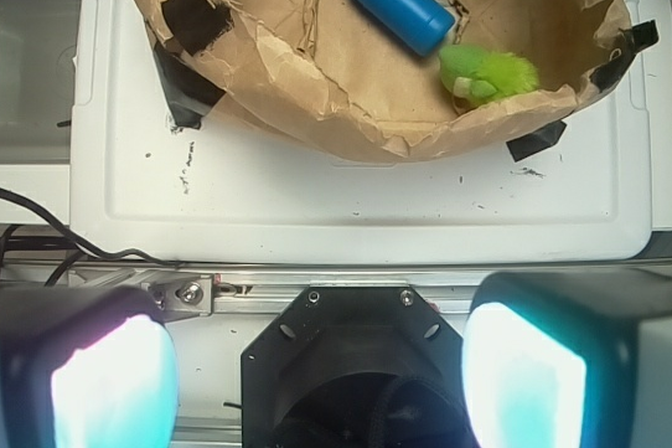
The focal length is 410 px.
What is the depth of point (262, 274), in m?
0.279
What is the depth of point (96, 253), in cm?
28.4
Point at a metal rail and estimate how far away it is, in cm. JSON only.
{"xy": [287, 277], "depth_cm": 27.9}
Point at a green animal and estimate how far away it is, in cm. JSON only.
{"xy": [492, 75], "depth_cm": 23.5}
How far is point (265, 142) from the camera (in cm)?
28.5
